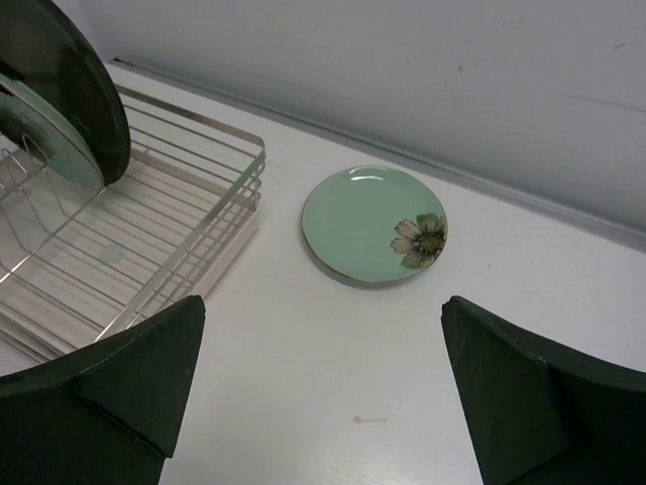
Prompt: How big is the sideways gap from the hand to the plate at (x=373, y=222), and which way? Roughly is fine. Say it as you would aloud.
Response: Right three inches.

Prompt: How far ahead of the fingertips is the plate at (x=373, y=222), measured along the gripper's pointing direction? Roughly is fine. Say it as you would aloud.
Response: Twelve inches.

